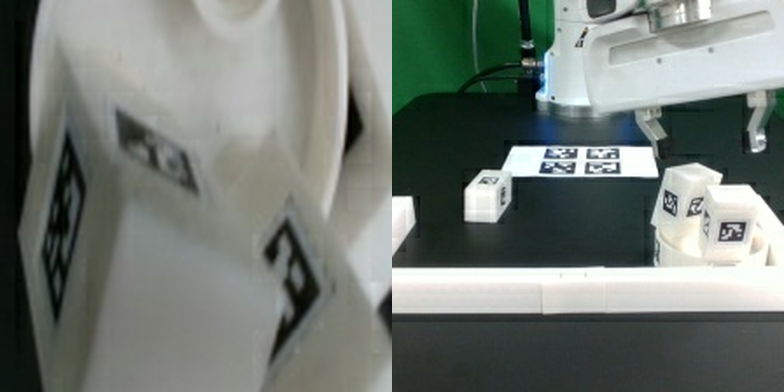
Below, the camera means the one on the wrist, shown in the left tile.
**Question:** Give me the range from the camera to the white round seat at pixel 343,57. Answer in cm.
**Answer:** 15.1 cm.

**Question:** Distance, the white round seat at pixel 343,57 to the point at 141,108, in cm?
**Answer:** 6.7 cm.

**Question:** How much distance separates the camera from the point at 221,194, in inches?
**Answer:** 4.9 in.

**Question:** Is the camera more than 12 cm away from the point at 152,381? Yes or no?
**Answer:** No.

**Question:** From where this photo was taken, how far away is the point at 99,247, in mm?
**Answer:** 91 mm.

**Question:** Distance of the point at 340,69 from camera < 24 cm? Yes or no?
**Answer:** Yes.

